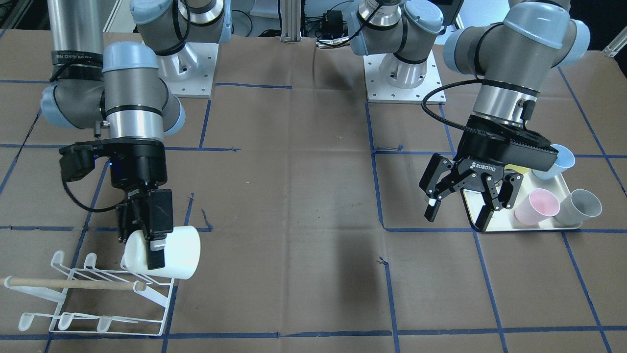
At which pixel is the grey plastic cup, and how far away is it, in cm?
(579, 206), 87.9 cm
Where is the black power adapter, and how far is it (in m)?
(332, 19), 2.235 m
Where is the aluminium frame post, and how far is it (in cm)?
(290, 10), 109.0 cm
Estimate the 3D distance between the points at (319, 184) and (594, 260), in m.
0.719
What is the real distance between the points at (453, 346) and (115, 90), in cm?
80.4
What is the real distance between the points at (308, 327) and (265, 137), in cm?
52.5
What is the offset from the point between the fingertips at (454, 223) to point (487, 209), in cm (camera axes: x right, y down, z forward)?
5.0, -2.3, -0.5
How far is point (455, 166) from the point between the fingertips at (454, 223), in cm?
10.0
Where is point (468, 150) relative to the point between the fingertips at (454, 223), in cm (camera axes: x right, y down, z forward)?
-0.4, -11.2, -5.7
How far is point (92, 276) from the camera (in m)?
0.763
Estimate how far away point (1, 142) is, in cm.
94.1
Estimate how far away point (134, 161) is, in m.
0.471
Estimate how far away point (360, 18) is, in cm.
90.2
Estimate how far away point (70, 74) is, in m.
0.568
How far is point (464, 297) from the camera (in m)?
0.795
